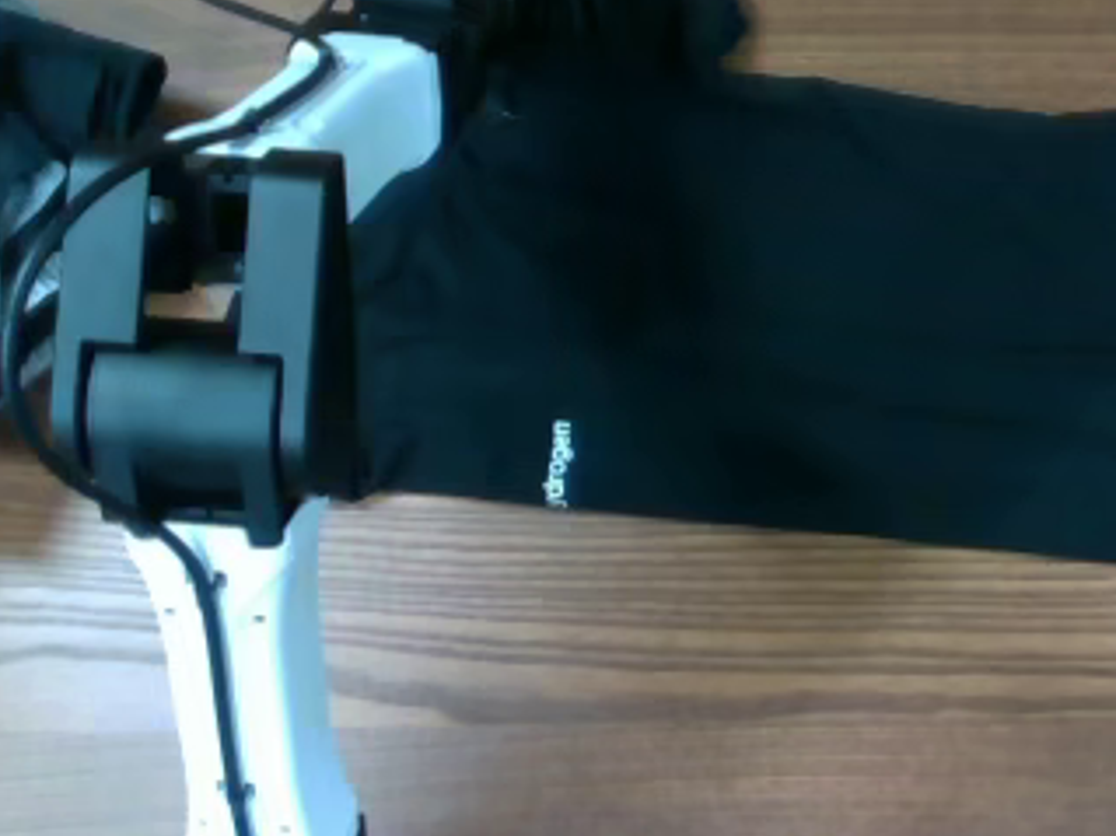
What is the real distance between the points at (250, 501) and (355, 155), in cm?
15.6
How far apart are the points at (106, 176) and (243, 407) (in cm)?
9.4
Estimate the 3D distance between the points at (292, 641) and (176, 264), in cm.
15.4
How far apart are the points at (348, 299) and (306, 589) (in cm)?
12.9
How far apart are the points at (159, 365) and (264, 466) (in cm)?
5.1
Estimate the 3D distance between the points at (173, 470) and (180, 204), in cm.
9.9
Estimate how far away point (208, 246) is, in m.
0.595
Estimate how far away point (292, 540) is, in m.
0.595
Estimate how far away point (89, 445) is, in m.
0.565
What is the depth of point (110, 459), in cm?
56.5
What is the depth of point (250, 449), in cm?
55.9
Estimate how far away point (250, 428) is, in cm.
55.7
